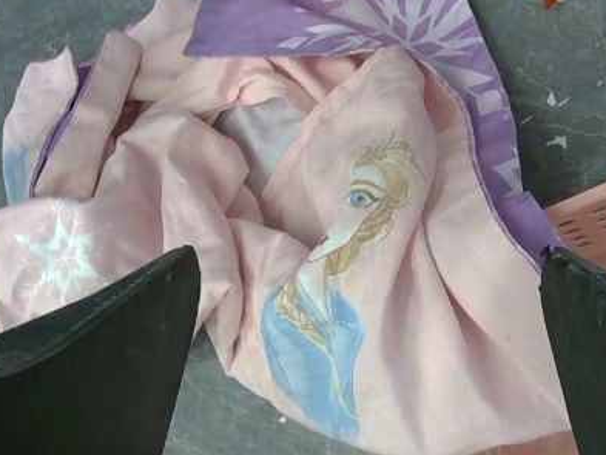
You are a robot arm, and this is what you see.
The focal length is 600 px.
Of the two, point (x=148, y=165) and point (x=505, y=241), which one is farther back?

Point (x=148, y=165).

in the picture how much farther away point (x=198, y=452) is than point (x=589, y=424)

0.300 m.

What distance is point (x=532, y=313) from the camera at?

0.206 m.

